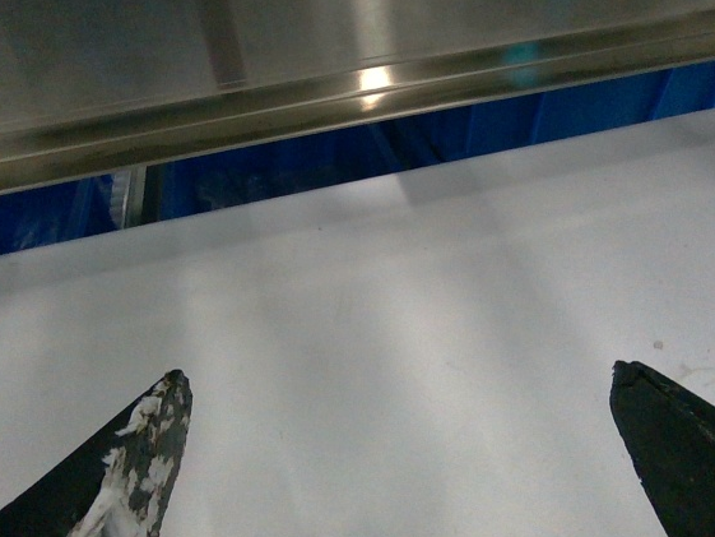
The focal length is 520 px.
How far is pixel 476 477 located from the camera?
0.245 m

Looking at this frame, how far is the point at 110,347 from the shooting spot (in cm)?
29.1

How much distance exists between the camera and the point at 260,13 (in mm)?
228

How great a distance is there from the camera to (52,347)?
292mm

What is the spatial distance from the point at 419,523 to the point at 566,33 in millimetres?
261

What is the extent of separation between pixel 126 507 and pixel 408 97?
0.249 m

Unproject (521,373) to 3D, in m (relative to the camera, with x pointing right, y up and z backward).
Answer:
(0.088, -0.056, -0.277)

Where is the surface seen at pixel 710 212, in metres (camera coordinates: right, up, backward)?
(0.237, 0.038, -0.344)

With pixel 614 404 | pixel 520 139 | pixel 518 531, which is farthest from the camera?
pixel 520 139

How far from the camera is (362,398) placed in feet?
0.886

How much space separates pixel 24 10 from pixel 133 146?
0.072 meters

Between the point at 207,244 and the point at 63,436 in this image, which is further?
the point at 207,244

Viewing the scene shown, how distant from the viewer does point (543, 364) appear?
0.280 metres

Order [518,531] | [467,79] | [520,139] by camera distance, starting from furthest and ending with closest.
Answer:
1. [520,139]
2. [467,79]
3. [518,531]

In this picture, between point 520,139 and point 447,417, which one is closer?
point 447,417

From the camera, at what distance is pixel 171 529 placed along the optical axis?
23.3 centimetres

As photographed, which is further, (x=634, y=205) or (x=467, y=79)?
(x=634, y=205)

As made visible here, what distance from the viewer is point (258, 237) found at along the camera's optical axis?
0.336 m

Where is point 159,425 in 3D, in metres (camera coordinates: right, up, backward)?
(-0.033, -0.026, -0.085)

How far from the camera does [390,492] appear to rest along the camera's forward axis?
0.241 meters

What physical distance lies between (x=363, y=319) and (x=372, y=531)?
0.367 feet

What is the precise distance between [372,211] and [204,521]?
0.680 feet

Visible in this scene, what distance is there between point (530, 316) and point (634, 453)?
210 millimetres
